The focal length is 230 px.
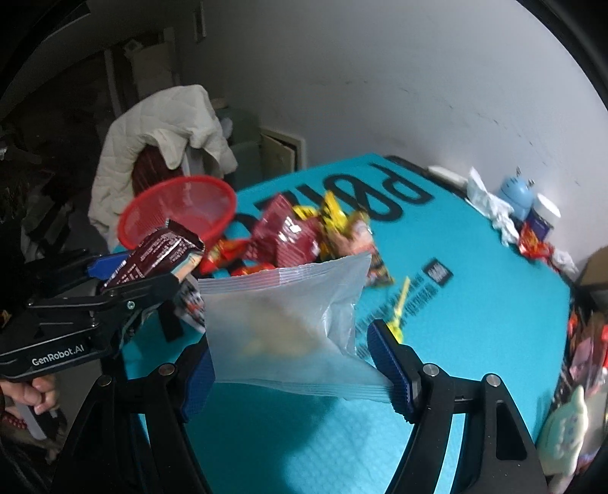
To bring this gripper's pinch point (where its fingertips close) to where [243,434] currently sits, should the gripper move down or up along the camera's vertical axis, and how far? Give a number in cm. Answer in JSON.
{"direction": "down", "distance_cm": 11.4}

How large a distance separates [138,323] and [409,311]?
258mm

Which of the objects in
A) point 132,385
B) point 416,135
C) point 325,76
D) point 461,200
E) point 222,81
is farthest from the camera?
point 222,81

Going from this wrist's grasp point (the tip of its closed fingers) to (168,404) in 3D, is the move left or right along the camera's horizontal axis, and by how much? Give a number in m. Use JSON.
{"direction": "left", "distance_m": 0.041}

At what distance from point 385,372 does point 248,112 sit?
1.371 m

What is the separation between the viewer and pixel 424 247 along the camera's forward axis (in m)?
0.306

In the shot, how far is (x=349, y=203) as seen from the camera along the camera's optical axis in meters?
0.383

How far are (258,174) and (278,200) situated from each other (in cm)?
97.8

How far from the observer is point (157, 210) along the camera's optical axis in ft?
1.073

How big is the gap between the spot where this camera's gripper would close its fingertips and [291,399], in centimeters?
10.2

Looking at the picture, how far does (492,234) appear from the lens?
32.2cm

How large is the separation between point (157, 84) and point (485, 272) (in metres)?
3.221

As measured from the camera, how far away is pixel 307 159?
37.24 inches

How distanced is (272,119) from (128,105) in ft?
8.293

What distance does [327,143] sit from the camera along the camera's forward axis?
0.795m

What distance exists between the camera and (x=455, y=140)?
0.412 meters

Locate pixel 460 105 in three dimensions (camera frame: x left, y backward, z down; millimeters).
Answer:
(-368, -350, -353)

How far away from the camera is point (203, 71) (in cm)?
141.6

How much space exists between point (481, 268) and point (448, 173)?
11.15 inches

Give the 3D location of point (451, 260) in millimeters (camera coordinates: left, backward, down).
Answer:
(-220, -287, 1)

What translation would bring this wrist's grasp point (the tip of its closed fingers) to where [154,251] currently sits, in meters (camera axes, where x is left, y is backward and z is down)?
(0.101, -0.011, -0.042)

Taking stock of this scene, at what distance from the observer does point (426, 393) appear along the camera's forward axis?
6.2 cm

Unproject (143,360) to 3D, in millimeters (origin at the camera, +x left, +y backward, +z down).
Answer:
(170, -196, 110)

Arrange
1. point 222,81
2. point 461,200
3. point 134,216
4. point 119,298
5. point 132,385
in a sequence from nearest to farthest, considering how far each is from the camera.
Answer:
point 132,385, point 119,298, point 134,216, point 461,200, point 222,81

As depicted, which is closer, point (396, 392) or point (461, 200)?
point (396, 392)

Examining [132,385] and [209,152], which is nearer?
[132,385]

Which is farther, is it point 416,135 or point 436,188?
point 416,135
